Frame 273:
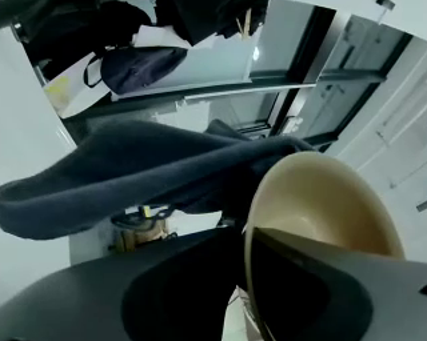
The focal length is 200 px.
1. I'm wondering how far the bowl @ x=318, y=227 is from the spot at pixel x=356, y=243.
0.03 meters
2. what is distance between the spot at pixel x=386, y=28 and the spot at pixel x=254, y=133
2.36 meters
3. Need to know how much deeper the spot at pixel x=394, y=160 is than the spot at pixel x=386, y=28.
1.59 meters
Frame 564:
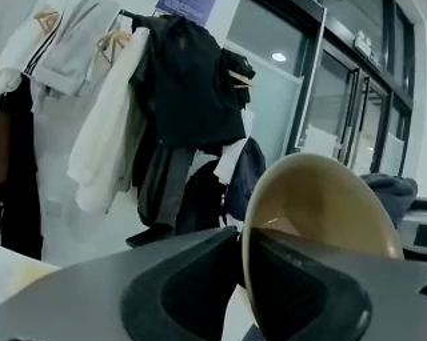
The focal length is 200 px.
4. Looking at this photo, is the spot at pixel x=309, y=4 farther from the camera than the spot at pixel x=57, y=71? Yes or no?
Yes
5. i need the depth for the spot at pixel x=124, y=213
1.07 meters
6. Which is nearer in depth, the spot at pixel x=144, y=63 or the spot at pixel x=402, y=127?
The spot at pixel x=144, y=63
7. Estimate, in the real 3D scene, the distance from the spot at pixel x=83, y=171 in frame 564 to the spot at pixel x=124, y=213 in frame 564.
0.53 meters
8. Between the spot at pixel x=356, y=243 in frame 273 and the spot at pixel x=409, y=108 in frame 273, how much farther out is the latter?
2.37 meters
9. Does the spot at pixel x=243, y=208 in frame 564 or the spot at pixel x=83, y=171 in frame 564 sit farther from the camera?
The spot at pixel x=243, y=208 in frame 564
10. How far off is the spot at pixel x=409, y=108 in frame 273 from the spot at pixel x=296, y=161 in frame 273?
4.26 meters
